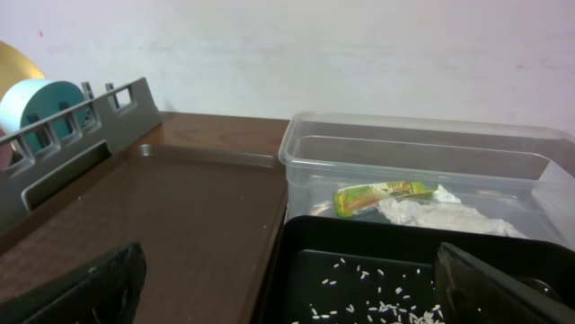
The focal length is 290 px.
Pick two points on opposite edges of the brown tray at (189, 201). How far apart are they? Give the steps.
Real size ~ 30.4 cm
Edge pixels: (22, 222), (271, 245)
Size in the image = sqrt((271 - 22)**2 + (245 - 222)**2) = 250 px
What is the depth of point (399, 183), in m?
0.361
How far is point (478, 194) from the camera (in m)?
0.312
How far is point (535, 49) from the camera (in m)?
0.478
